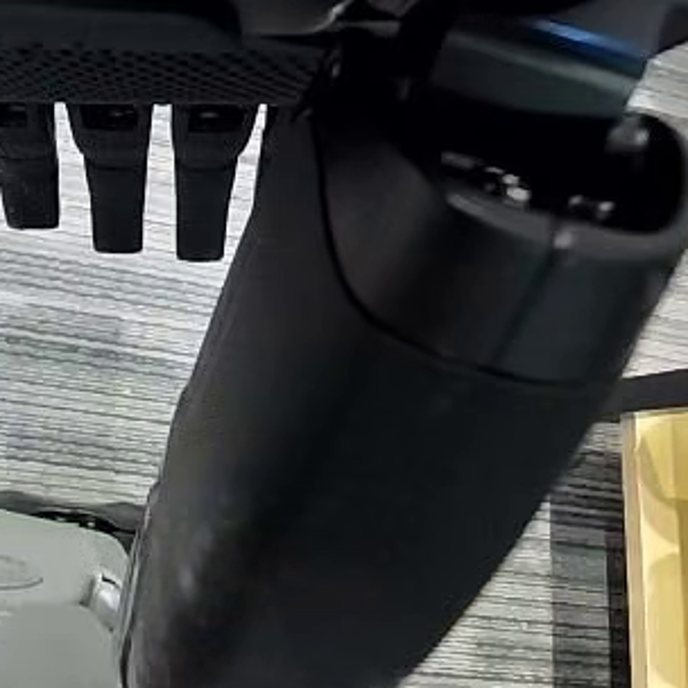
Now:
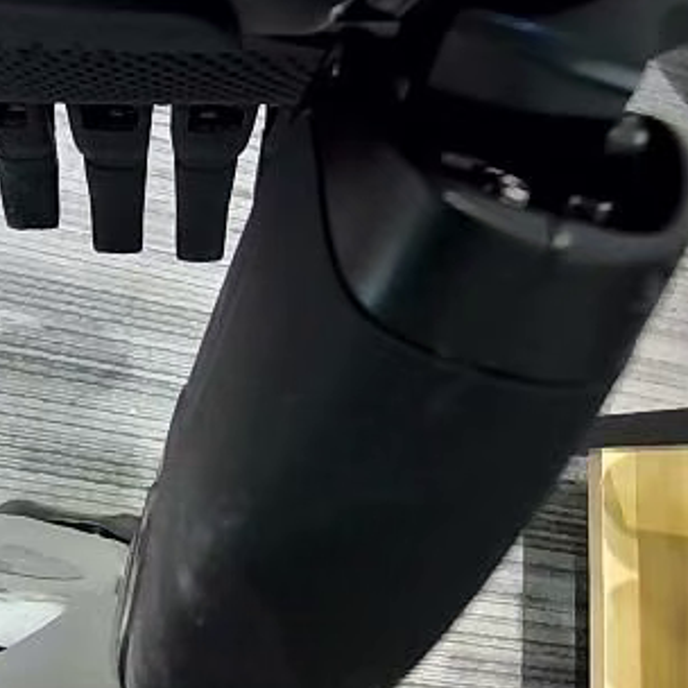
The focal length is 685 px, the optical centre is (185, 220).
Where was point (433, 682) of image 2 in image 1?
[459, 671]
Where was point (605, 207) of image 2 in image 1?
on the gripper
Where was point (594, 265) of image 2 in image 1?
on the gripper
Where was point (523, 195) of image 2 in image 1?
on the gripper
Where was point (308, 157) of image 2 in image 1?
on the gripper
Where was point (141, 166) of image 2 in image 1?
on the gripper
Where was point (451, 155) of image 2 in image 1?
on the gripper
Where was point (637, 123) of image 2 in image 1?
on the gripper
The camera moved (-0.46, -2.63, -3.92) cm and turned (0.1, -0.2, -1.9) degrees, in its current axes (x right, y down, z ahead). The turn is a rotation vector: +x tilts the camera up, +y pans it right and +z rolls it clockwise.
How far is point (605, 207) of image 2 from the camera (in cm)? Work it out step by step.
In image 1: it moves with the camera, so can't triangulate
Depth by eye ≈ 6.0 cm
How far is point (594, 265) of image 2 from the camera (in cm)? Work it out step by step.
In image 1: it moves with the camera, so can't triangulate
Depth by eye ≈ 5.6 cm
